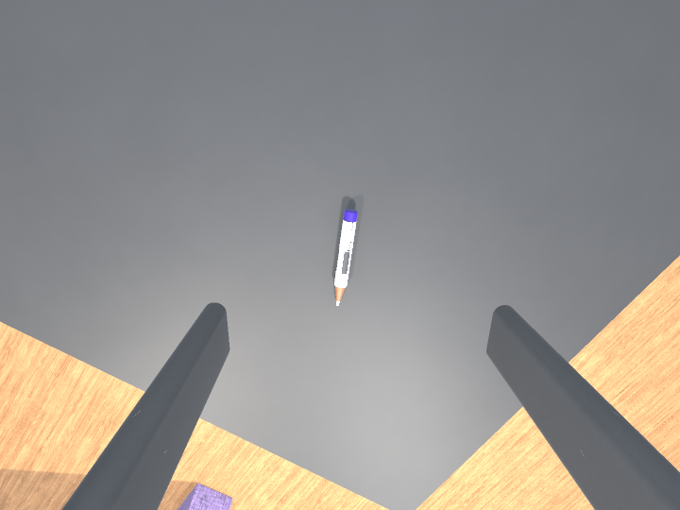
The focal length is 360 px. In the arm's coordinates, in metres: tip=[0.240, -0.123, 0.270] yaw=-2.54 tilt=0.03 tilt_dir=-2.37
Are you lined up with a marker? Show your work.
Marker: at (345, 252)
Going straight down, the gripper lands at: (334, 197)
Gap right in the image ~ 0.011 m
Gap up in the image ~ -0.051 m
Image right, in the arm's axes = (cos(yaw), sin(yaw)) = (cos(-2.54), sin(-2.54)) = (-0.824, -0.566)
Image up, in the arm's axes = (-sin(yaw), cos(yaw)) = (0.566, -0.824)
Move = gap right * image right + gap up * image up = 0.011 * (-0.824, -0.566) + (-0.051) * (0.566, -0.824) = (-0.038, 0.036) m
Goal = tip + move = (0.240, -0.123) + (-0.038, 0.036) = (0.202, -0.087) m
Length of the move = sqrt((-0.038)**2 + 0.036**2) = 0.052 m
Lined up (within 0.02 m)? 0.052 >= 0.02, so no
